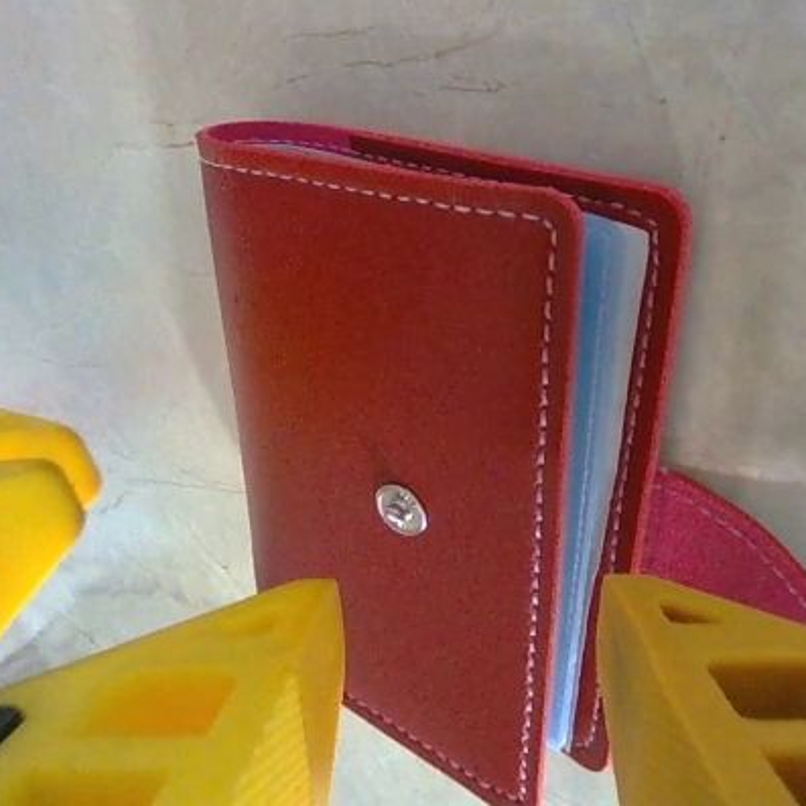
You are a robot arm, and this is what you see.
To be in line with the holder at (384, 378), the fingertips should slide 0.5 inches left.
In image space, the end effector points at the holder at (384, 378) after moving up.
Along where the gripper points, the separation between its tips and the holder at (384, 378) is 1.2 inches.
